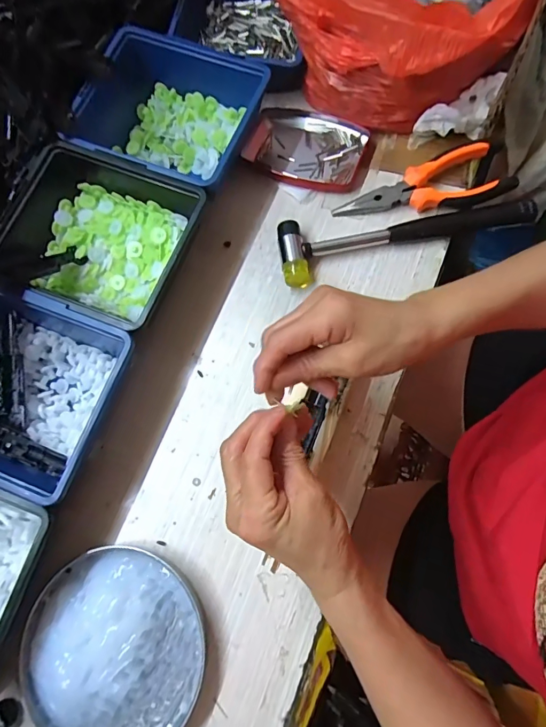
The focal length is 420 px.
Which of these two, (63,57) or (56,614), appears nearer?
(56,614)

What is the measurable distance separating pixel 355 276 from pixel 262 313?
3.74 inches

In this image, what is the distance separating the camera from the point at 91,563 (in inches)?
13.80

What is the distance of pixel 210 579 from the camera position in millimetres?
343

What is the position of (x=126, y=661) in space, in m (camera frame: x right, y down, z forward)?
(-0.110, 0.224, 0.317)

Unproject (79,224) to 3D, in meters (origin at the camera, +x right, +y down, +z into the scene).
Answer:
(-0.192, -0.138, 0.420)

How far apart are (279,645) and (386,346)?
0.803 feet

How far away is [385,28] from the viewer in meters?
0.341

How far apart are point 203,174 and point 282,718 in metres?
0.484

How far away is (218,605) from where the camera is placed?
33.7 cm

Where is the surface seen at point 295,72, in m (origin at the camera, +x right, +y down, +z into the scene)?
(0.023, -0.305, 0.443)

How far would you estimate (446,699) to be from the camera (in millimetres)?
253

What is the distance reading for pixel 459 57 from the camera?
34.8 cm

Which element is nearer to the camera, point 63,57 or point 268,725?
point 268,725

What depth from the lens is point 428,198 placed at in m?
0.394

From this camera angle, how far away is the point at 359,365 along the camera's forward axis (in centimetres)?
25.0

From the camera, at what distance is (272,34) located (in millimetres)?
460

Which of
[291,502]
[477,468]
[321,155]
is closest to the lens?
[291,502]

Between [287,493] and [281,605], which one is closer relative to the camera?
[287,493]

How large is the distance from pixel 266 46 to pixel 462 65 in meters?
0.213

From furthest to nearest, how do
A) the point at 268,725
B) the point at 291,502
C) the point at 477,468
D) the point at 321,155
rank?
1. the point at 321,155
2. the point at 477,468
3. the point at 268,725
4. the point at 291,502

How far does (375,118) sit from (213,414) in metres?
0.330

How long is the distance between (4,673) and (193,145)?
518 mm
